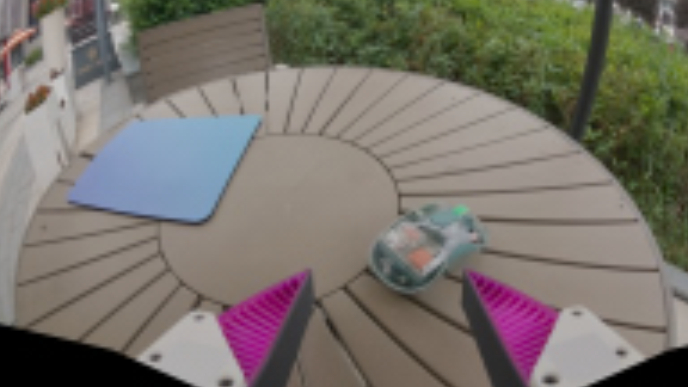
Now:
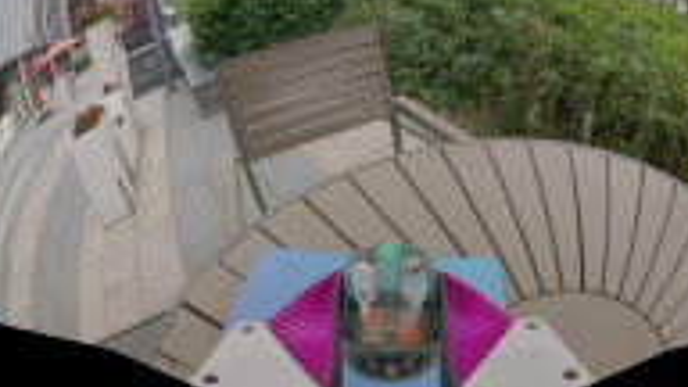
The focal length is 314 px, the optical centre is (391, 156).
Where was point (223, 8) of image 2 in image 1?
[159, 1]
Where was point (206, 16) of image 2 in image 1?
[143, 8]
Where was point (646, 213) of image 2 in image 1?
[422, 103]
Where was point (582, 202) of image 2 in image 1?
[356, 94]
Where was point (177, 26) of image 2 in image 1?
[119, 23]
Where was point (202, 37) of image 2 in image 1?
[138, 28]
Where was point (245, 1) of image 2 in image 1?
out of view
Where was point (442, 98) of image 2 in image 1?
hidden
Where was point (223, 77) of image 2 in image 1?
[142, 43]
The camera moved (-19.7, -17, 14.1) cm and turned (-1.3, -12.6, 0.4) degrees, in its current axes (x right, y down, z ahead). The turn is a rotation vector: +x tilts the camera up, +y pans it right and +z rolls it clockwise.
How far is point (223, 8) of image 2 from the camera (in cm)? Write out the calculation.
Match in image 1: (159, 1)
Lens distortion: too large to triangulate
Depth: about 243.5 cm
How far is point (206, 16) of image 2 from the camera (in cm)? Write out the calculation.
Match in image 1: (143, 8)
Lens distortion: too large to triangulate
Depth: about 237.1 cm
